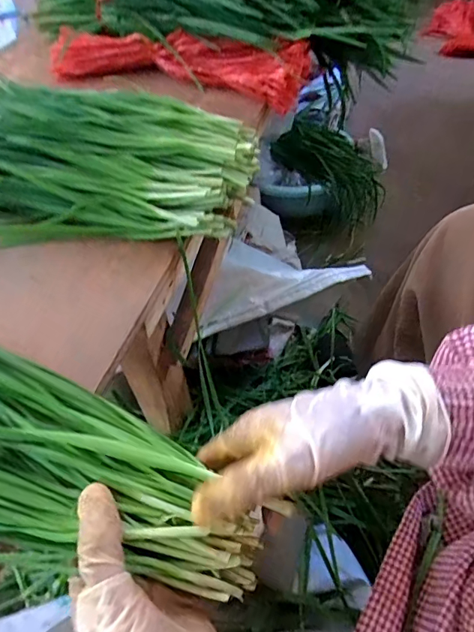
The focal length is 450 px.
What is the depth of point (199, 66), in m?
0.532
